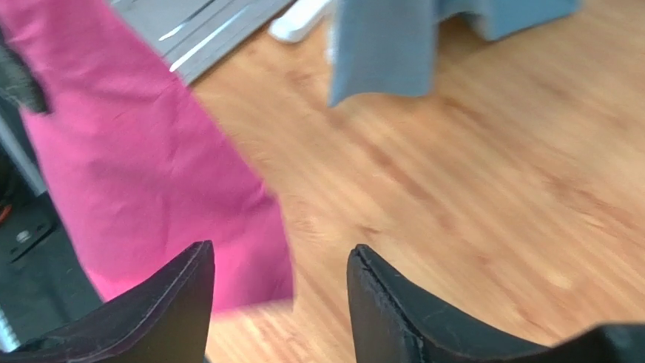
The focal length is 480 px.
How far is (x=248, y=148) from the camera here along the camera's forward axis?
1.749 feet

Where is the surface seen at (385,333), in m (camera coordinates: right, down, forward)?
(0.012, 0.029, 0.092)

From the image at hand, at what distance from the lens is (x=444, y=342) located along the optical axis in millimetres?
74

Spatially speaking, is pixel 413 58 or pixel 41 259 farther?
pixel 41 259

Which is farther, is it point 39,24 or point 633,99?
point 633,99

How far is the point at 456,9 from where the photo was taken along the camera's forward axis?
1.254 feet

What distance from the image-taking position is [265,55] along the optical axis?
1.882ft

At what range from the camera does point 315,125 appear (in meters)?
0.532

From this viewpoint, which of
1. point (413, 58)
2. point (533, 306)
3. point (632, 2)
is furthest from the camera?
point (632, 2)

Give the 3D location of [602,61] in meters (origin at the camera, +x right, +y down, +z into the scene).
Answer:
(0.285, -0.122, 0.518)

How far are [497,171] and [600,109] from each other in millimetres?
120

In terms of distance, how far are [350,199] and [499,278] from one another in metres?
0.159

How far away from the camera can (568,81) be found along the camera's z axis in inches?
20.23

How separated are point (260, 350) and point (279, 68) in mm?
317

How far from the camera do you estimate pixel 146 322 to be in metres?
0.082

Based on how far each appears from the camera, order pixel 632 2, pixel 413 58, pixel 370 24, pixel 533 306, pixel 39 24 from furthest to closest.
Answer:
pixel 632 2 → pixel 533 306 → pixel 413 58 → pixel 370 24 → pixel 39 24

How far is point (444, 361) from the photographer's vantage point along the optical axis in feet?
0.200

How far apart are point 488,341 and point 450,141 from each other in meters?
0.450

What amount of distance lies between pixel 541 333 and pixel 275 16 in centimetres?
44.9

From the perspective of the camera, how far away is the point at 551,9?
527mm

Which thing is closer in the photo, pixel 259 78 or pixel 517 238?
pixel 517 238

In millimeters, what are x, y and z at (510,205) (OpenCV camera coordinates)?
(180, 24, 475)
